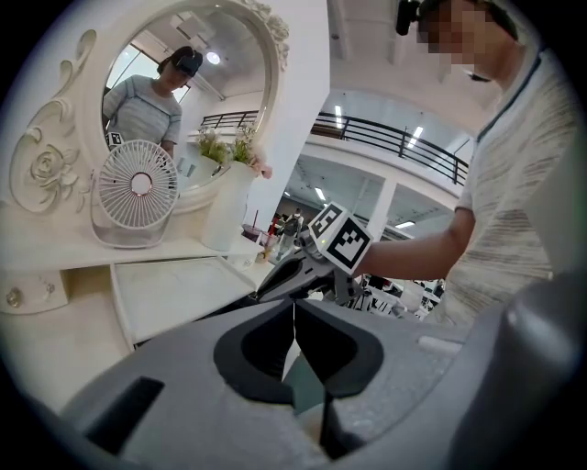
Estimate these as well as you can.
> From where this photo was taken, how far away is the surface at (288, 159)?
2.4 feet
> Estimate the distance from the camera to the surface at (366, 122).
7.9 feet
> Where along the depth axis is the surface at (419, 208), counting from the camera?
9.1 feet
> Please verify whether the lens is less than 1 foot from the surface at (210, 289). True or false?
True
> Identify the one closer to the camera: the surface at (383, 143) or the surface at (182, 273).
The surface at (182, 273)
